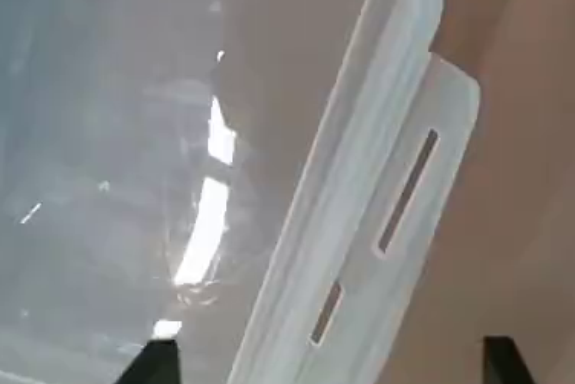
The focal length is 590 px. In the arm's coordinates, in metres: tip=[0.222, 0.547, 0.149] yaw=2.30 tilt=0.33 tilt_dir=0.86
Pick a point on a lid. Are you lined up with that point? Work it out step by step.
Lid: at (168, 26)
Going straight down, the gripper lands at: (338, 128)
Error right in the picture ≈ -0.072 m
Error up in the picture ≈ 0.051 m
Picture right, in the arm's axes = (cos(yaw), sin(yaw)) = (cos(2.30), sin(2.30)) = (-0.666, 0.746)
Picture up, in the arm's axes = (-sin(yaw), cos(yaw)) = (-0.746, -0.666)
Move = error right * picture right + error up * picture up = -0.072 * (-0.666, 0.746) + 0.051 * (-0.746, -0.666) = (0.010, -0.088) m
New position = tip + move = (0.222, 0.547) + (0.010, -0.088) = (0.232, 0.459) m
Length of the move = sqrt(0.010^2 + (-0.088)^2) = 0.089 m
Lined up (within 0.02 m)? 0.089 >= 0.02, so no
